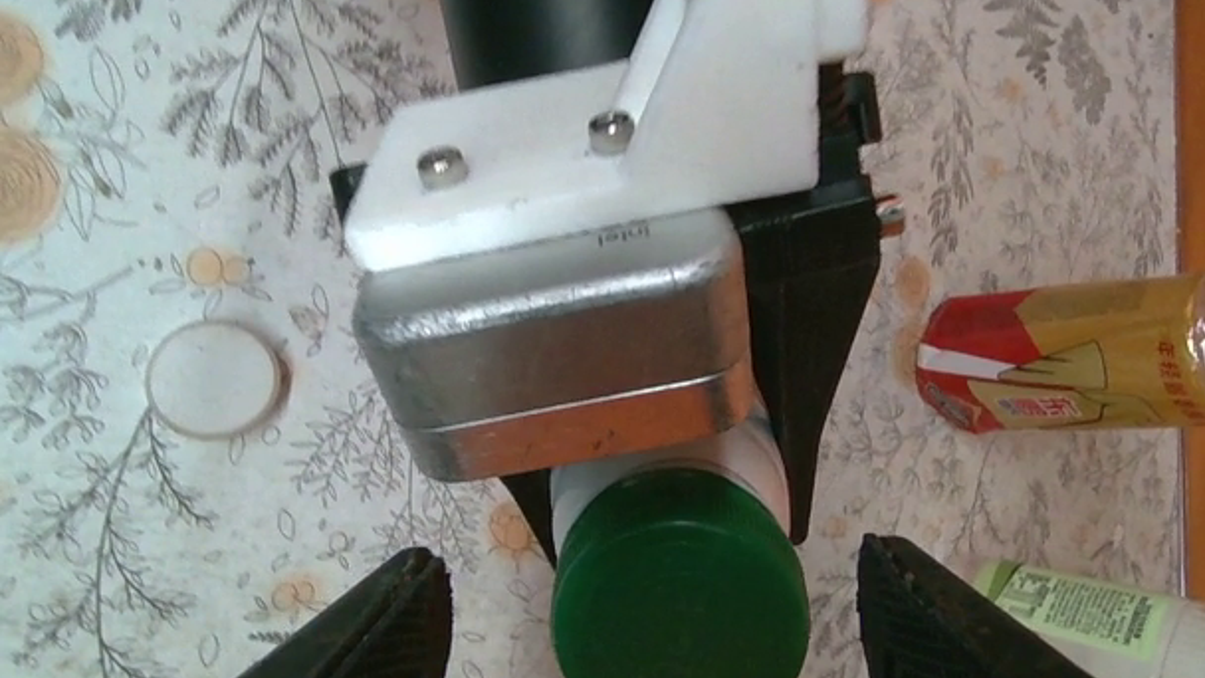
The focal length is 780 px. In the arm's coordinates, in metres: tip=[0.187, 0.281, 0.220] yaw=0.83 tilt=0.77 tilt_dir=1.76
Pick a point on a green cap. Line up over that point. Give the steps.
Green cap: at (680, 609)
Spot straight below the gripper: (589, 555)
Error right in the picture ≈ 0.012 m
Error up in the picture ≈ -0.008 m
Picture right, in the arm's axes = (cos(yaw), sin(yaw)) = (cos(0.83), sin(0.83)) = (0.675, 0.738)
Picture up, in the arm's axes = (-sin(yaw), cos(yaw)) = (-0.738, 0.675)
Move = error right · picture right + error up · picture up = 0.012 · (0.675, 0.738) + (-0.008) · (-0.738, 0.675) = (0.014, 0.003) m
Target = tip + move = (0.187, 0.281) + (0.014, 0.003) = (0.201, 0.284) m
Distance to move = √(0.014² + 0.003²) = 0.014 m
Lined up already (within 0.02 m)? 0.014 < 0.02, so yes
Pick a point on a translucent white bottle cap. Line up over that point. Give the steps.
Translucent white bottle cap: at (213, 379)
Spot straight below the gripper: (589, 555)
Error right in the picture ≈ -0.047 m
Error up in the picture ≈ 0.034 m
Picture right, in the arm's axes = (cos(yaw), sin(yaw)) = (cos(0.83), sin(0.83)) = (0.675, 0.738)
Picture up, in the arm's axes = (-sin(yaw), cos(yaw)) = (-0.738, 0.675)
Move = error right · picture right + error up · picture up = -0.047 · (0.675, 0.738) + 0.034 · (-0.738, 0.675) = (-0.057, -0.012) m
Target = tip + move = (0.187, 0.281) + (-0.057, -0.012) = (0.130, 0.269) m
Distance to move = √((-0.057)² + (-0.012)²) = 0.058 m
Lined up already (within 0.02 m)? 0.058 ≥ 0.02, so no
